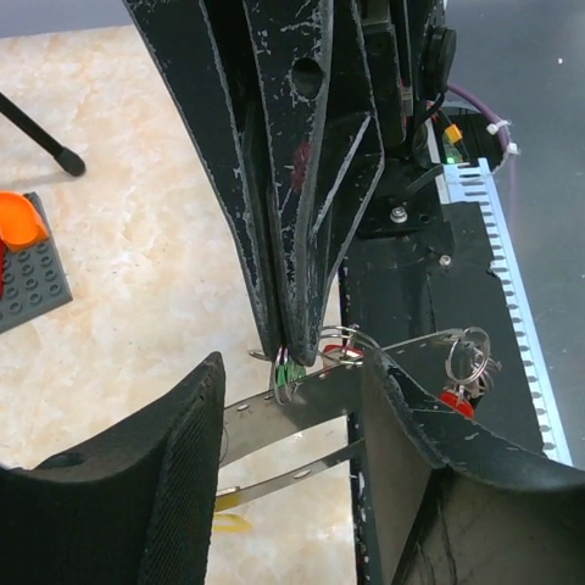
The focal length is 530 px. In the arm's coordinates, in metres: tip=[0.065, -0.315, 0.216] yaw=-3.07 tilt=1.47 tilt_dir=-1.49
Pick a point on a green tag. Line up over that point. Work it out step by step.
Green tag: pixel (289, 372)
Going straight down, the gripper lands at: (296, 363)
Error right in the image ≈ -0.003 m
Error up in the image ≈ 0.001 m
Image right, in the arm's axes = (cos(yaw), sin(yaw)) = (cos(-3.07), sin(-3.07)) = (-0.997, -0.072)
Image up, in the arm's axes = (-sin(yaw), cos(yaw)) = (0.072, -0.997)
Move = error right × image right + error up × image up = -0.003 × (-0.997, -0.072) + 0.001 × (0.072, -0.997) = (0.003, -0.001) m
Target = tip + move = (0.065, -0.315) + (0.003, -0.001) = (0.068, -0.316) m
Length of the move = √(0.003² + (-0.001)²) = 0.003 m
Lined up already (within 0.02 m)? 0.003 < 0.02, so yes
